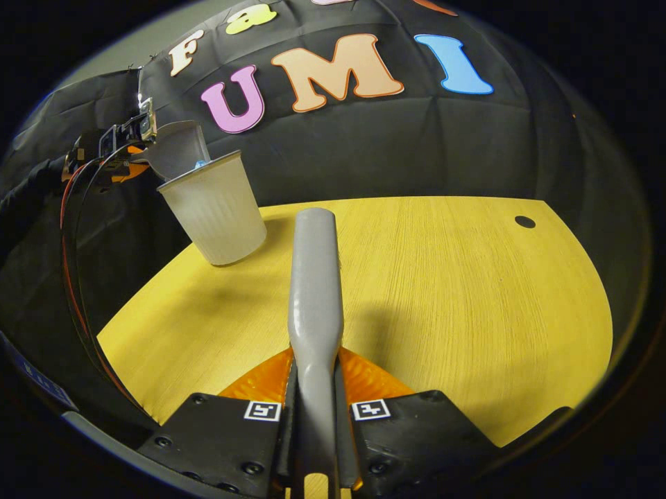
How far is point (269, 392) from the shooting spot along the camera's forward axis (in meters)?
0.080

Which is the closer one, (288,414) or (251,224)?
(288,414)

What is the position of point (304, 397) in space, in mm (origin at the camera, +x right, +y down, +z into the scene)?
(-12, 83, 87)

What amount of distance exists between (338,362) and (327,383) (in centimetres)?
2.0

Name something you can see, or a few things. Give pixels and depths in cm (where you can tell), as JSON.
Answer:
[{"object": "yellow desktop", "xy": [460, 298]}, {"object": "broom", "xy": [315, 291], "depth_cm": 13.0}, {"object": "bin", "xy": [215, 211], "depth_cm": 40.4}]

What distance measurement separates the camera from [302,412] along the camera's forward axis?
80 millimetres

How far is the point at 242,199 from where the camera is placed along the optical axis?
43.9 cm

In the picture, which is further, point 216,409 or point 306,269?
point 306,269

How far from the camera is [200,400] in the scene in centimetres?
5.9

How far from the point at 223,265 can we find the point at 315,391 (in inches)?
18.87

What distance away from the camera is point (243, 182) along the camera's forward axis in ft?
1.430

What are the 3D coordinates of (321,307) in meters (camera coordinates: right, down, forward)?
(-0.006, 0.038, 0.124)

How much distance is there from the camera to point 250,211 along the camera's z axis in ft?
1.529

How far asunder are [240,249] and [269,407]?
1.491ft

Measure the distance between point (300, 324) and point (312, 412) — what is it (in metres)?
0.057

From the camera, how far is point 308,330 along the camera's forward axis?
11.4 cm

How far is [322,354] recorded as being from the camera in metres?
0.105
